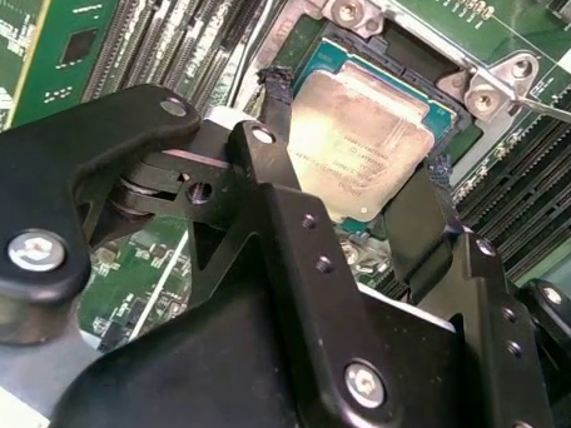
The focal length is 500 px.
Which has more distance from the camera: the point at column 266, row 20 or the point at column 31, row 209? -> The point at column 266, row 20.
When you look at this picture and think about how far things are from the camera, which would you say is nearer, the point at column 231, row 139 or the point at column 458, row 89? -> The point at column 231, row 139.
From where the camera stands, is the point at column 127, row 195 or the point at column 432, row 244 closer? -> The point at column 127, row 195.
How far off is the point at column 317, row 14 from whoever took this picture? -> Roughly 13.2 centimetres.
